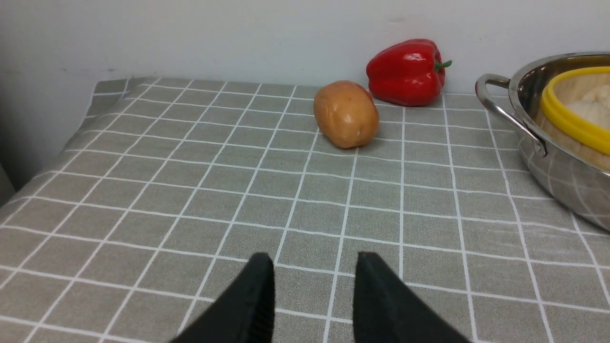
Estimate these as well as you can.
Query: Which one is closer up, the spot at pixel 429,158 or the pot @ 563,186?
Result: The pot @ 563,186
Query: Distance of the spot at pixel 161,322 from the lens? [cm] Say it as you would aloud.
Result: Twenty-seven centimetres
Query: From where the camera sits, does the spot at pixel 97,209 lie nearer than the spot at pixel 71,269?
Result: No
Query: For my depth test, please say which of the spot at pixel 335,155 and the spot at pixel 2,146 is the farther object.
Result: The spot at pixel 2,146
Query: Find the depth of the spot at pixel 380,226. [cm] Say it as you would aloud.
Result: Thirty-four centimetres
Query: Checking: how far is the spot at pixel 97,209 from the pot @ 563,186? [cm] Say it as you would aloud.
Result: Thirty-seven centimetres
